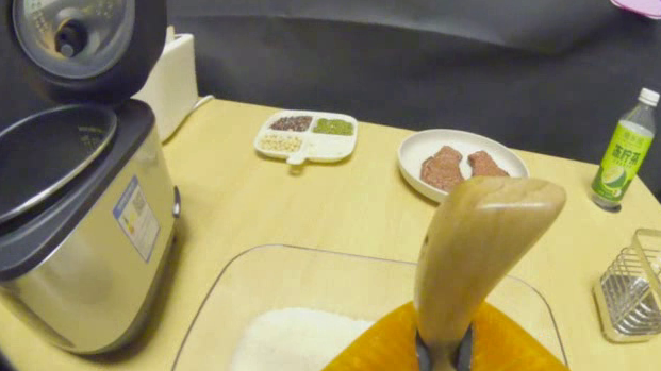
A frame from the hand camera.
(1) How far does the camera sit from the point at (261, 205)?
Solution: 43.2 centimeters.
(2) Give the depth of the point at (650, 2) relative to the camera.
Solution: 39.3 centimeters.
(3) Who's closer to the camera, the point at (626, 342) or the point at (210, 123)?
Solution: The point at (626, 342).
